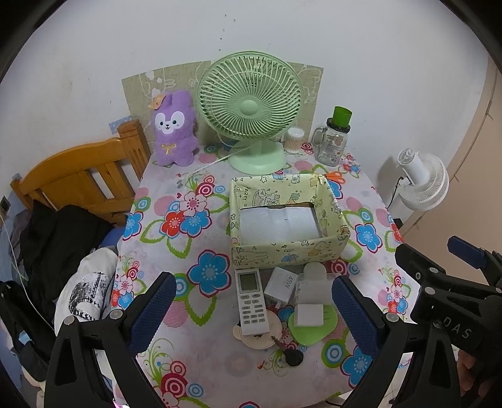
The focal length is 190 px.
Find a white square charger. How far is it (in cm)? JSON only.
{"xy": [281, 284], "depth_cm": 31.8}
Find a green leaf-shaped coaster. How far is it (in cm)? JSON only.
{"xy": [309, 330], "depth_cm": 28.4}
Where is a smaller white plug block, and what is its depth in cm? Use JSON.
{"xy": [310, 314], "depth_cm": 27.8}
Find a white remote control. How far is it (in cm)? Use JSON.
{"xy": [252, 301], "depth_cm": 29.6}
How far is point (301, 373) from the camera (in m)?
0.242
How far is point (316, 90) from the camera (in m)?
0.480
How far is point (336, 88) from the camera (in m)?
0.473
